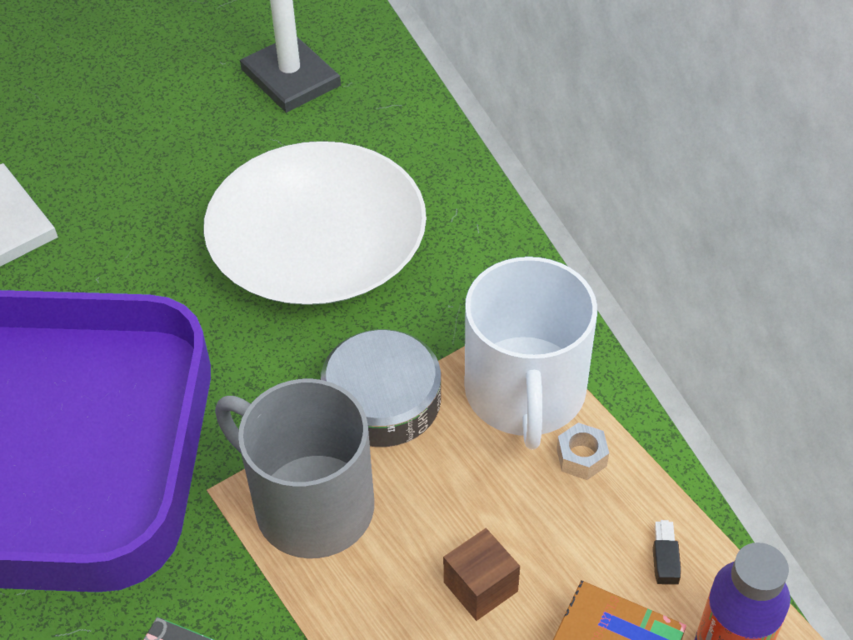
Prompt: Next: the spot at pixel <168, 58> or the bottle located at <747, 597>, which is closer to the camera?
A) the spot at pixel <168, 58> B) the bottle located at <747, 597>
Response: B

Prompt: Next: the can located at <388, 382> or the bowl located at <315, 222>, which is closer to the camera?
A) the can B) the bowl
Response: A

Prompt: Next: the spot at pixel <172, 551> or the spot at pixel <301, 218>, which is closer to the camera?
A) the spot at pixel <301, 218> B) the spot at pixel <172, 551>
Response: B

